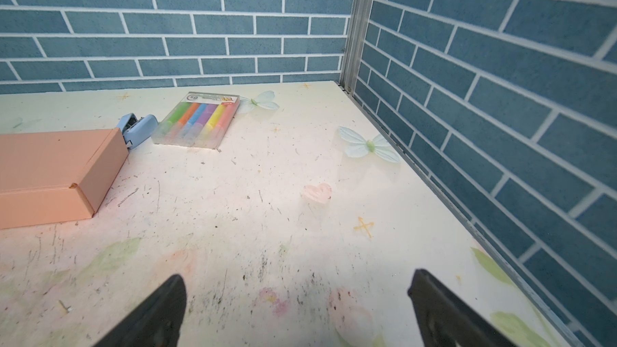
In the left-right direction, the orange box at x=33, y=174 is displaced from the claw by 268 mm left.
Looking through the camera, the orange box is about 238 mm away.
